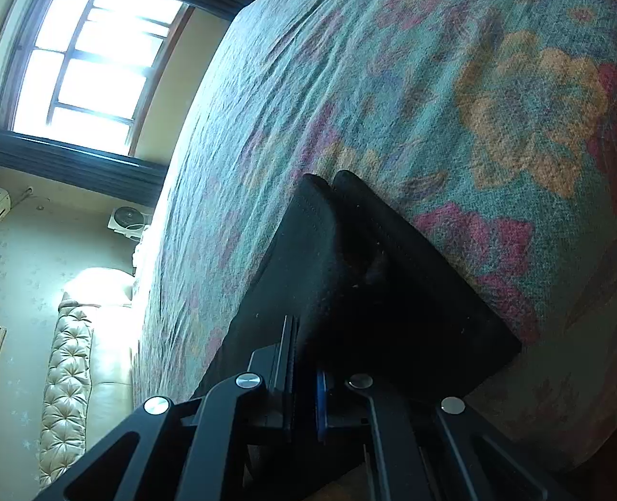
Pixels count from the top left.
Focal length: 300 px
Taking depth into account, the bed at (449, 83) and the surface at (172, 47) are 3303 millimetres apart.
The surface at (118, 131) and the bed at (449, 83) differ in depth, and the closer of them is the bed at (449, 83).
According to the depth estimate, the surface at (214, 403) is 69 millimetres from the camera.
